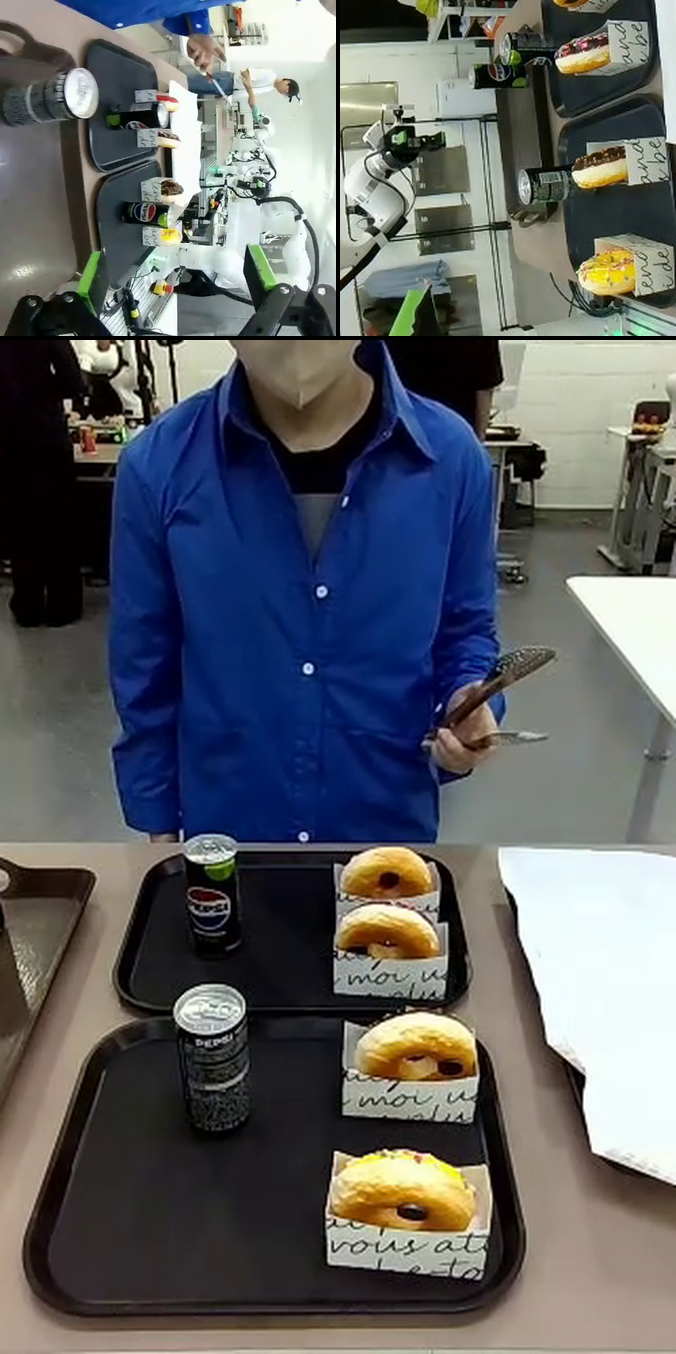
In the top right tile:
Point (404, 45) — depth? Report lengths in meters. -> 4.433 meters
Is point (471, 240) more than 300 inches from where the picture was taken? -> no
